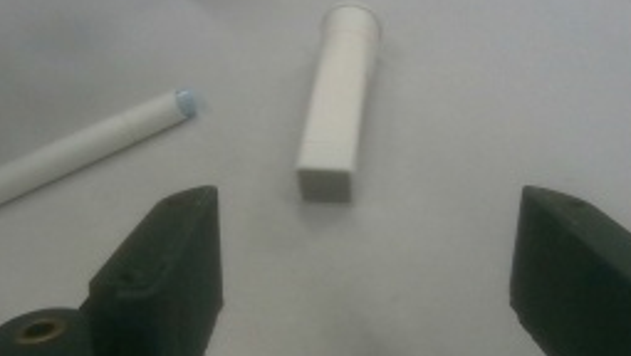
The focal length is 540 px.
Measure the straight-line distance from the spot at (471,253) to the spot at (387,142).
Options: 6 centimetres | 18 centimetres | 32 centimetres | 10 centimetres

6 centimetres

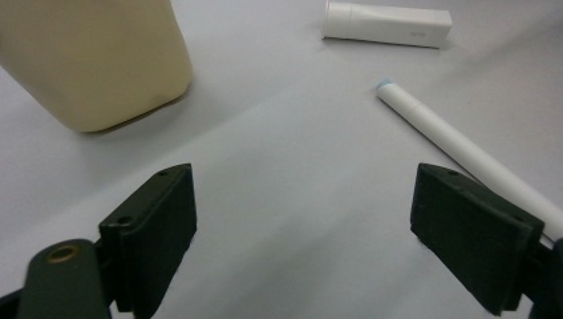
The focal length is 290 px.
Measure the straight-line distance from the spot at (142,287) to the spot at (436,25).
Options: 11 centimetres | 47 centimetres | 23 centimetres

23 centimetres

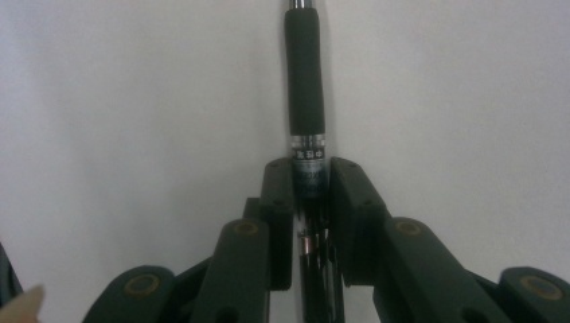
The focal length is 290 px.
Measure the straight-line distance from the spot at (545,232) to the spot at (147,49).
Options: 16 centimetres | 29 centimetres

16 centimetres

